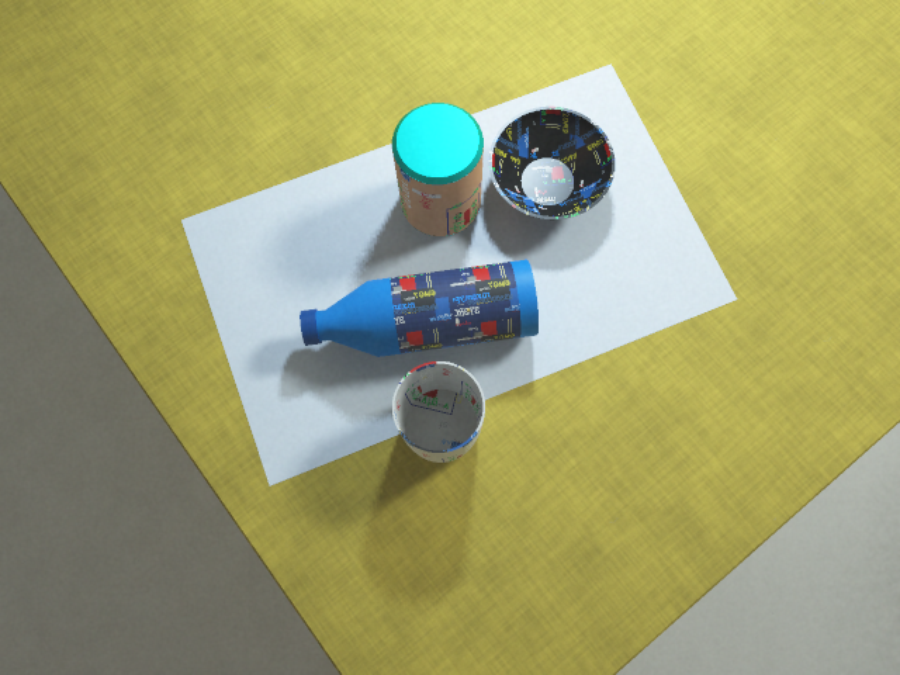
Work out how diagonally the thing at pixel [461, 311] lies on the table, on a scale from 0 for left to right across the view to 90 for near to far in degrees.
Around 8 degrees.

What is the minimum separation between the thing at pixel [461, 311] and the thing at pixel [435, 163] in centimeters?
Around 4.6 cm.

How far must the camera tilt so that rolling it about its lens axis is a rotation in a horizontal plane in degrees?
Around 17 degrees.

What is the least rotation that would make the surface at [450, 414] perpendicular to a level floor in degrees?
Around 90 degrees.

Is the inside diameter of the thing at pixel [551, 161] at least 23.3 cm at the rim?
No.

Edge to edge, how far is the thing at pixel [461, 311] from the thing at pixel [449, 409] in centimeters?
Around 2.5 cm.

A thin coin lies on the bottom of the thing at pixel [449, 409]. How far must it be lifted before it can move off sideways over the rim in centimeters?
Around 7.6 cm.

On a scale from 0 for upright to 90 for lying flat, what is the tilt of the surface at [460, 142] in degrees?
Around 90 degrees.

